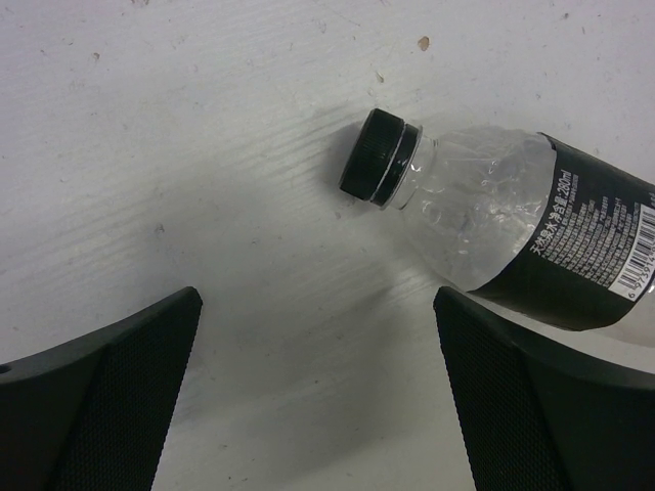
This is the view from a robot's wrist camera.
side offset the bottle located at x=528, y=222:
right by 6.8 centimetres
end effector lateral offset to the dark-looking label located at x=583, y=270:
right by 8.5 centimetres
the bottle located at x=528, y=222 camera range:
12.3 centimetres
